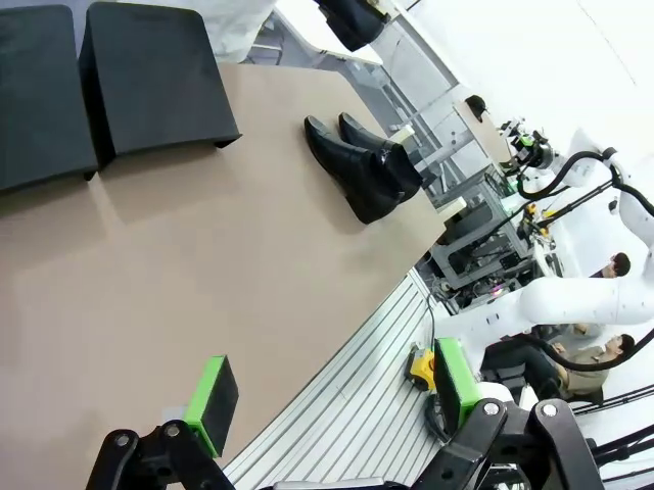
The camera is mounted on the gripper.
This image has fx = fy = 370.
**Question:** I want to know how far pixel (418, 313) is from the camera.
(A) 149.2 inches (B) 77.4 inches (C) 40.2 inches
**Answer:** C

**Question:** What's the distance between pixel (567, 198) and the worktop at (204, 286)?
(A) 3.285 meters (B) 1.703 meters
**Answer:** A

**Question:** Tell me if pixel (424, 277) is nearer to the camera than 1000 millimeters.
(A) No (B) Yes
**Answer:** A

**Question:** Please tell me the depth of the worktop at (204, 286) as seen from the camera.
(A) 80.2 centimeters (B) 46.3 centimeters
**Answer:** B

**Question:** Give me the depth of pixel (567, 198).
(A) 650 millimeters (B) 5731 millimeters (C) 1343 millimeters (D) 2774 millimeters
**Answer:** D

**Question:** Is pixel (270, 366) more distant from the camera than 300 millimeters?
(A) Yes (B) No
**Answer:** A

